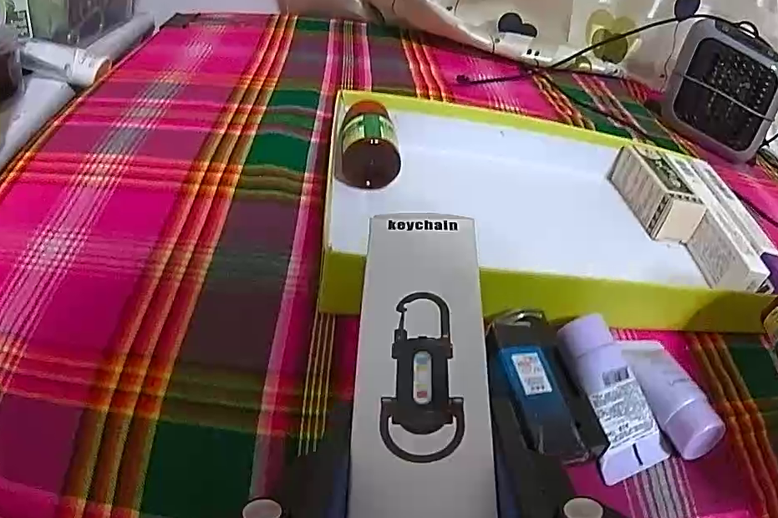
Prompt: Suppose the pale tube moved straight down the image without any sideways drift. Would it end up in the left half of the frame? Answer in JSON.
Response: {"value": "no"}

Prompt: Could the gripper sweep through the whole left half of the photo and hit the part of the blue box at pixel [532, 387]? Answer in JSON.
Response: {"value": "no"}

